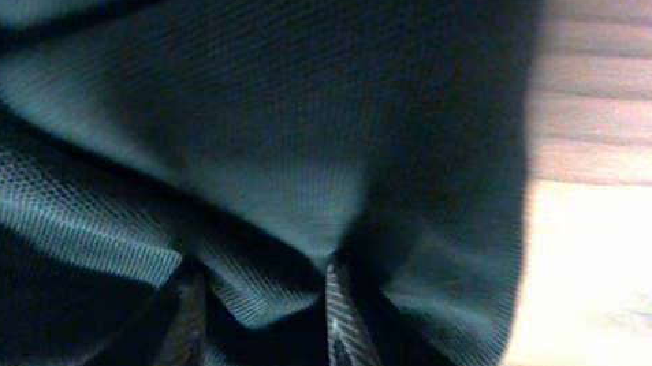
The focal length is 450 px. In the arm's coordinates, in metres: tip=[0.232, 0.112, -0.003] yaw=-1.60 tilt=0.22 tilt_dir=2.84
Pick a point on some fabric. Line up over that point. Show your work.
Fabric: at (107, 107)
Going straight down, the gripper lands at: (264, 290)
Offset right in the picture ≈ -0.028 m
Offset up in the picture ≈ 0.040 m
Picture right, in the arm's axes = (cos(yaw), sin(yaw)) = (cos(-1.60), sin(-1.60)) = (-0.029, -1.000)
Picture up, in the arm's axes = (-sin(yaw), cos(yaw)) = (1.000, -0.029)
Move = offset right × picture right + offset up × picture up = -0.028 × (-0.029, -1.000) + 0.040 × (1.000, -0.029) = (0.041, 0.027) m
Goal = tip + move = (0.232, 0.112) + (0.041, 0.027) = (0.273, 0.139) m
Length of the move = √(0.041² + 0.027²) = 0.049 m
Lined up before the move (within 0.02 m)? 0.049 ≥ 0.02, so no
